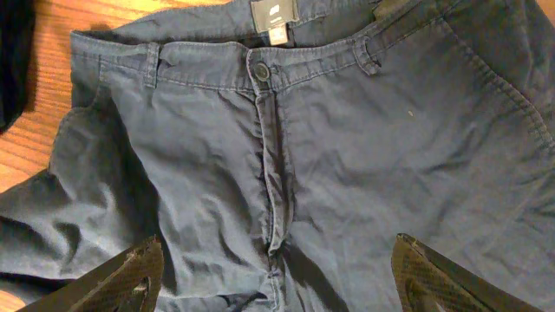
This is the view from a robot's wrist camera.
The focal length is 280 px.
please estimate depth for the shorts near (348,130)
258 mm.
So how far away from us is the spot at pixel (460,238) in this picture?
244 mm.
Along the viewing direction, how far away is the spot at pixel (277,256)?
255 mm.
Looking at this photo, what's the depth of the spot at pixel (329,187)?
263 mm.
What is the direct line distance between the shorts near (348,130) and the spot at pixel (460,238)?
136 mm.
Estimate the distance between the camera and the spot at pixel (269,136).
260 mm.
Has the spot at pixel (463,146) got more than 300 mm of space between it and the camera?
No.
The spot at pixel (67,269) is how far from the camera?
223 mm.
